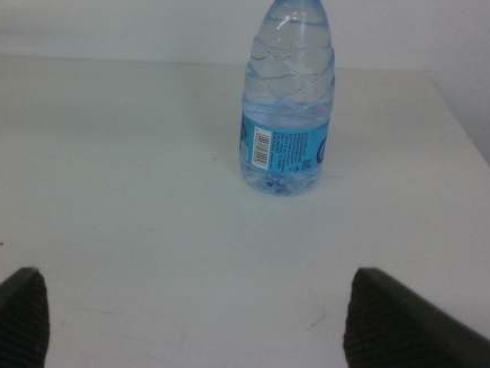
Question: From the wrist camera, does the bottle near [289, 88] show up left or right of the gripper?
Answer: Right!

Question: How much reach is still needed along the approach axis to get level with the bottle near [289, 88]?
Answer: Roughly 23.3 cm.

